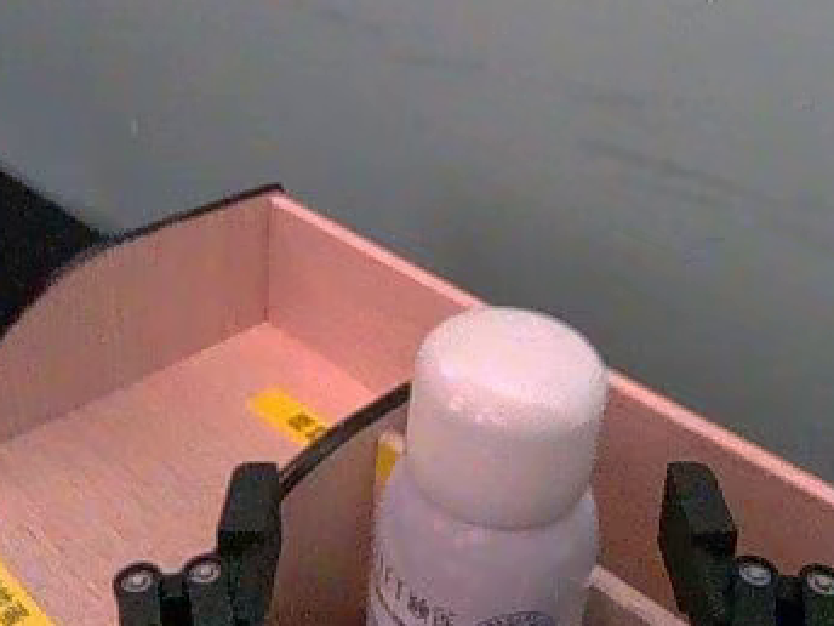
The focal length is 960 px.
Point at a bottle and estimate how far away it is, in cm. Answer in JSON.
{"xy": [486, 518], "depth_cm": 16.8}
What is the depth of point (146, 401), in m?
0.318
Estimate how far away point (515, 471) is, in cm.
16.3
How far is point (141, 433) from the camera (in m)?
0.304
